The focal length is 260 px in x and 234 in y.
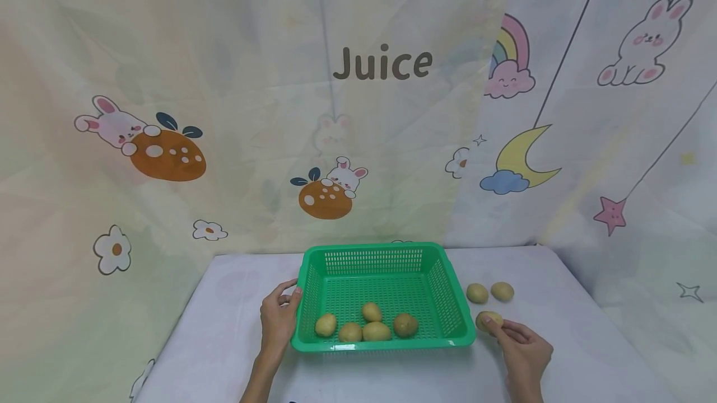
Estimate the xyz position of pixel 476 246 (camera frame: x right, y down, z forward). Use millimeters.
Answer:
(375, 159, 815)

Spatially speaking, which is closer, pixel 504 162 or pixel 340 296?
pixel 504 162

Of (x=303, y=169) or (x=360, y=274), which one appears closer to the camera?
(x=303, y=169)

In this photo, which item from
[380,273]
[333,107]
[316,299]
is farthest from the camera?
[380,273]

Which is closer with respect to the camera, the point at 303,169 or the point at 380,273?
the point at 303,169

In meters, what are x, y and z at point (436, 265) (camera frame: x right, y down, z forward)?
(0.194, 0.176, 0.638)

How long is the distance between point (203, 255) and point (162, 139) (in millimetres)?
378

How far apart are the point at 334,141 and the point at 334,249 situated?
0.994 feet

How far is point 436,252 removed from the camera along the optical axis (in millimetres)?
643

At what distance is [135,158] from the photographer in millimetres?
507

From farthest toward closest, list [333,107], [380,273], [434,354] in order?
[380,273]
[434,354]
[333,107]

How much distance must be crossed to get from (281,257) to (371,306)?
353mm

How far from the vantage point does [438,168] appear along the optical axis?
1.970ft

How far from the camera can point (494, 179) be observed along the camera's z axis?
623 mm

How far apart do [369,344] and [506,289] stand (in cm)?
35.6

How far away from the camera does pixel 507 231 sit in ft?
2.51

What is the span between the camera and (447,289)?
0.58 metres

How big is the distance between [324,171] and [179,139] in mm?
290

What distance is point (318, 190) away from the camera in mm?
625

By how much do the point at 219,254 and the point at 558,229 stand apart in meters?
0.98

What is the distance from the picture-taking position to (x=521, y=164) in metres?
0.59

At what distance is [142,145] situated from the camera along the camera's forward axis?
1.635ft

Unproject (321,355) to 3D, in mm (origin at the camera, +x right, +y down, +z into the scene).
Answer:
(-75, 362, 551)
